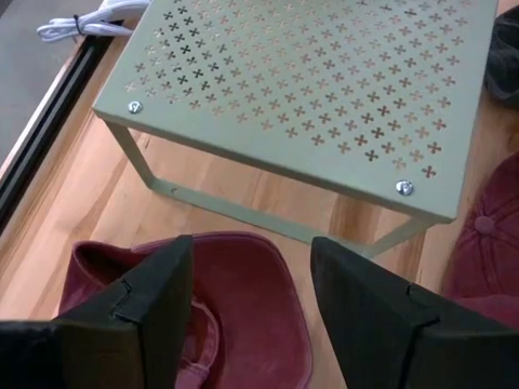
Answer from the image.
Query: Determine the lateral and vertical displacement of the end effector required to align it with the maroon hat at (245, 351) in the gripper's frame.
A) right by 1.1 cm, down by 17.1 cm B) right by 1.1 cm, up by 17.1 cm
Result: A
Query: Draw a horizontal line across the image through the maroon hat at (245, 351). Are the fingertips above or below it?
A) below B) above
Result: B
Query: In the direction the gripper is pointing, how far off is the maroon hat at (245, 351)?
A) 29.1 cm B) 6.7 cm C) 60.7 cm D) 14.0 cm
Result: D
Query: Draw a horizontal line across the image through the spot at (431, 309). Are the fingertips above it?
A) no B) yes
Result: B
